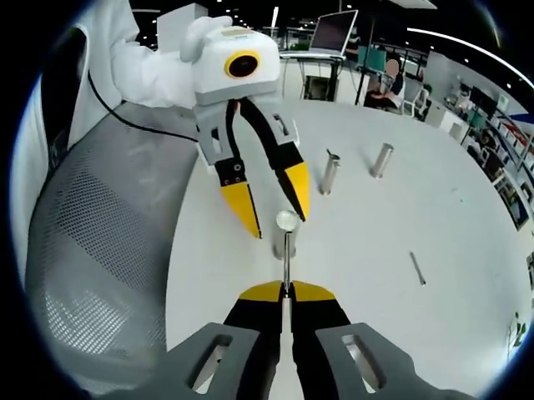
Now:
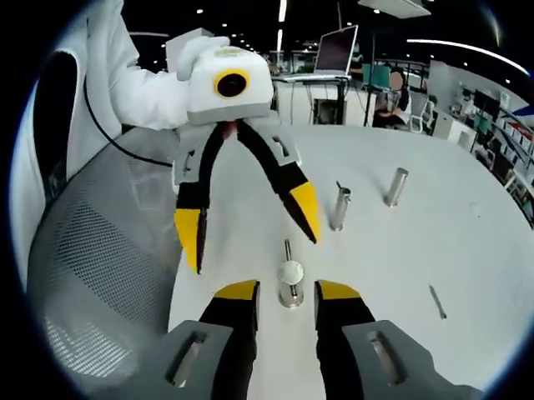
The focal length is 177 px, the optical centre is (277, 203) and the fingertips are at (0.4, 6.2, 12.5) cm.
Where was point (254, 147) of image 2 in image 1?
[255, 123]
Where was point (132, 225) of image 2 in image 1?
[129, 189]
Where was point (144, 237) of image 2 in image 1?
[141, 200]
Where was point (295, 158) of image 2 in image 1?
[294, 138]
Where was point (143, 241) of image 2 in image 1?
[140, 204]
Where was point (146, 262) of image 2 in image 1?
[143, 224]
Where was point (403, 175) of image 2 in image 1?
[388, 150]
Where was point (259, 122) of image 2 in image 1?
[261, 99]
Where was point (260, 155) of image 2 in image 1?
[260, 131]
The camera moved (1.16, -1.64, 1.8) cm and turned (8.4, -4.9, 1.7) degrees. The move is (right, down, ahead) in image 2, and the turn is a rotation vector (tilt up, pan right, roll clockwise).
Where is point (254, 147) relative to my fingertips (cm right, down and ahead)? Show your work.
In image 1: (255, 123)
Lens distortion: too large to triangulate
Depth ~ 16.1 cm
Right of the camera ~ -2.2 cm
Down from the camera ~ -5.4 cm
Offset = (right, down, depth) - fingertips = (-2.2, -5.4, 16.1) - (0.4, 6.2, 12.5) = (-2.6, -11.6, 3.6) cm
Between the fingers? no
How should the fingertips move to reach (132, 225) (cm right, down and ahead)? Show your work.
In image 1: (129, 189)
Lens distortion: too large to triangulate
Depth ~ 18.4 cm
Right of the camera ~ -20.3 cm
Down from the camera ~ 3.1 cm
Offset = (right, down, depth) - fingertips = (-20.3, 3.1, 18.4) - (0.4, 6.2, 12.5) = (-20.7, -3.1, 5.9) cm
Between the fingers? no
